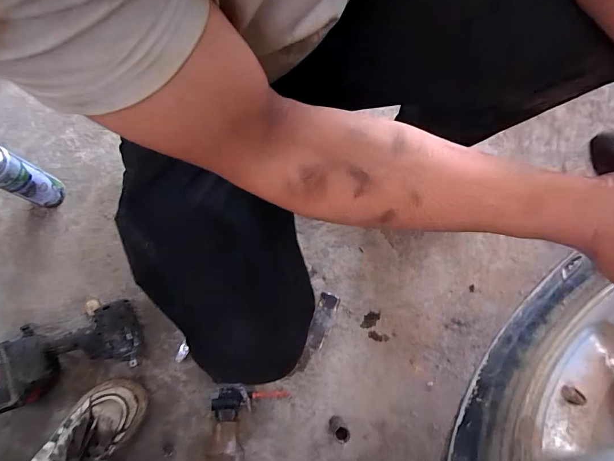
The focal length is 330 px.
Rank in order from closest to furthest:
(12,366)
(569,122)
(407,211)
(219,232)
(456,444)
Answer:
(407,211)
(219,232)
(456,444)
(12,366)
(569,122)

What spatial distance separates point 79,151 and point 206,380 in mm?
569

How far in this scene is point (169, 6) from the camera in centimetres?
15.5

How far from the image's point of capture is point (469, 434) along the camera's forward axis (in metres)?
0.430

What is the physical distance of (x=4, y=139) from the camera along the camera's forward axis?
70.0 centimetres

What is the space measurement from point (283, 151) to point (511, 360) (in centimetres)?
44.1

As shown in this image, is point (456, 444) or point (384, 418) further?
point (384, 418)

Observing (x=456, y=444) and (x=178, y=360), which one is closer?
(x=456, y=444)

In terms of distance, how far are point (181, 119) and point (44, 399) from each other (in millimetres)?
719

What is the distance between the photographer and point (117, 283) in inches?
26.82

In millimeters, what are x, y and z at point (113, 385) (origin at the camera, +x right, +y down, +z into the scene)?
(-362, 288, 590)

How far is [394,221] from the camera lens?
0.844 ft

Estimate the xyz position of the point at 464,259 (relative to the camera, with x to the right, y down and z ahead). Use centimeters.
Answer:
(32.9, 6.3, 72.2)

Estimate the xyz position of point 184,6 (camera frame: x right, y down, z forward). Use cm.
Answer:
(-5.9, -10.7, 16.0)

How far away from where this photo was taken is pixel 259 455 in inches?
24.50

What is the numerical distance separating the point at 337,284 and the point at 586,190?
50.6 cm

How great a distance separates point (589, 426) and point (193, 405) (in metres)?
0.597

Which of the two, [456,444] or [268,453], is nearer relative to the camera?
[456,444]

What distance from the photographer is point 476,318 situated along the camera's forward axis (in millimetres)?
697

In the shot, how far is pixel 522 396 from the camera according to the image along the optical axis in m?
0.422

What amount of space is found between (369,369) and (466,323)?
21.9 cm

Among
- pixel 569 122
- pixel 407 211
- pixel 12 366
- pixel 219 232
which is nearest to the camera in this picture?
pixel 407 211

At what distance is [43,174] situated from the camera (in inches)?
25.24
